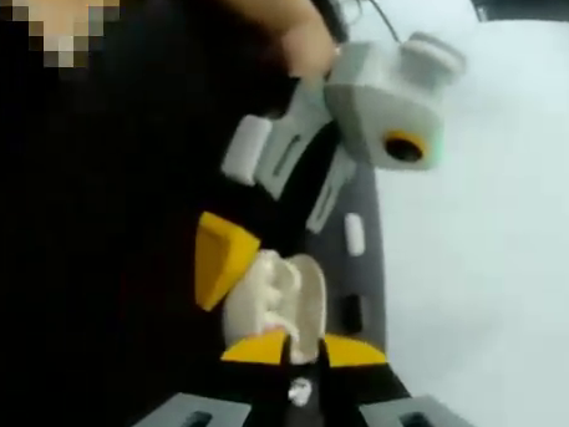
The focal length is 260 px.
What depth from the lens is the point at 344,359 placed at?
88 millimetres

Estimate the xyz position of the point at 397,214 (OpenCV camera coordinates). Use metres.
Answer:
(0.316, 0.003, 0.690)

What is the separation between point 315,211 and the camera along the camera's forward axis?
16.9 cm

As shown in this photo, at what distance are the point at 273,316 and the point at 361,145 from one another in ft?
0.363

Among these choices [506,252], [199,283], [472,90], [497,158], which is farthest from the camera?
[472,90]

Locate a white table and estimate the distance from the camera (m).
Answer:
(529,225), 0.456 m

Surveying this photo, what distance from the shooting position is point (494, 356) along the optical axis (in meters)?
0.403

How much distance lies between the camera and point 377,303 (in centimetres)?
50.7

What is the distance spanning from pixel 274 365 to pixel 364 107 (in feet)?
0.404

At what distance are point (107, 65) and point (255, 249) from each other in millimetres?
124

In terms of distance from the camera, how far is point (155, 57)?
0.122 metres

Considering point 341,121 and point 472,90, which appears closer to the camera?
point 341,121

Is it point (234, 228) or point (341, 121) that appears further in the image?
point (341, 121)

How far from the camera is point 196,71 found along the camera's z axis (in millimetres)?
153

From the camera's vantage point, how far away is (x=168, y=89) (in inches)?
5.19

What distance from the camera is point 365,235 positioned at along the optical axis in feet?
1.632

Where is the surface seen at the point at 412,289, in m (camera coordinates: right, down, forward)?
(0.323, 0.194, 0.593)

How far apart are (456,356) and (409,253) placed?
306 mm
